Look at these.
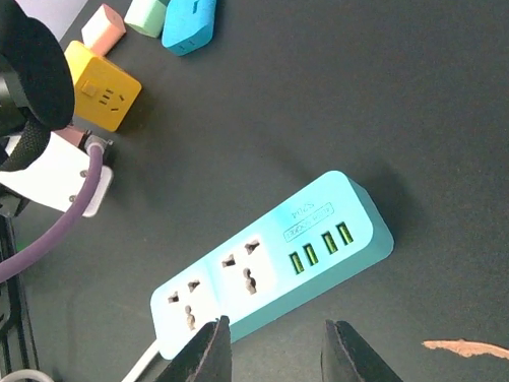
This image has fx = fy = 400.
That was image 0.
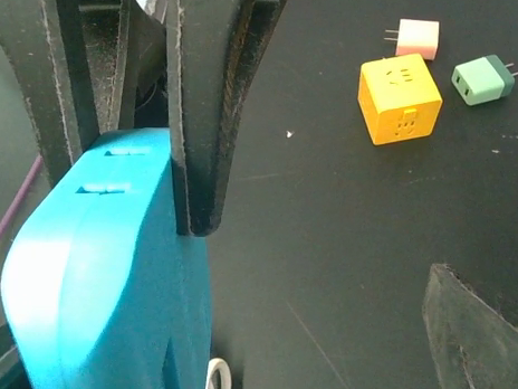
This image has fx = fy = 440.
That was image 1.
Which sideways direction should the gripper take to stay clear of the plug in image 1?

left

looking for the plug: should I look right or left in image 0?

left

